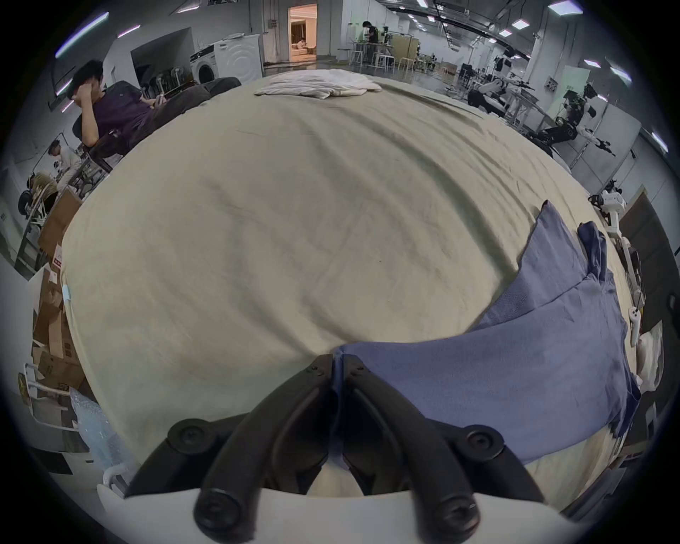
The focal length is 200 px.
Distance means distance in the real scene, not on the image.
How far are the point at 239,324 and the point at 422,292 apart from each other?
0.409ft

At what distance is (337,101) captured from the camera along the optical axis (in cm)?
30.1

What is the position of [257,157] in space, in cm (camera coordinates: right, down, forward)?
(-9.7, -13.5, 19.8)

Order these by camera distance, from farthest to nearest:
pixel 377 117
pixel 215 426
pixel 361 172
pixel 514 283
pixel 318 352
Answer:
pixel 377 117, pixel 361 172, pixel 514 283, pixel 318 352, pixel 215 426

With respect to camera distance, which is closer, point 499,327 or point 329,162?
point 499,327

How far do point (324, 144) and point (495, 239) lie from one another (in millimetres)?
216

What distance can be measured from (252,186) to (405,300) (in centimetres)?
17.1

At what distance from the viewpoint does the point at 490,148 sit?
0.873 feet

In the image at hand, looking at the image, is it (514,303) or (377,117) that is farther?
(377,117)

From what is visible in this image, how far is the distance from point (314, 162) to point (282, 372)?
0.645 feet

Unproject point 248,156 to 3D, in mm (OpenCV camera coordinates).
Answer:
(-111, -140, 199)

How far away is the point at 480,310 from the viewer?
0.127 metres

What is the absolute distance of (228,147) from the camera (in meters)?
0.214

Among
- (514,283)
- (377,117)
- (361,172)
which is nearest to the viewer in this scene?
(514,283)

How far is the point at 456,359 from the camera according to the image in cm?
11.6

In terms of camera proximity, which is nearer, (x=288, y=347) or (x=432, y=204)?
(x=288, y=347)

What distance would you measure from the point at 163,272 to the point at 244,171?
13.3 centimetres

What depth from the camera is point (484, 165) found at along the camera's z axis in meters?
0.224

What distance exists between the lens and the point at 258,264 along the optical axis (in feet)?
0.445

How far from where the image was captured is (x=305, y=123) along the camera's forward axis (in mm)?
242

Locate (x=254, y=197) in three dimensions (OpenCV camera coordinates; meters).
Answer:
(-0.079, -0.069, 0.166)

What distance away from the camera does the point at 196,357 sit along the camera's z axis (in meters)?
0.104

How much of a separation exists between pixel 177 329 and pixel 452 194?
276mm
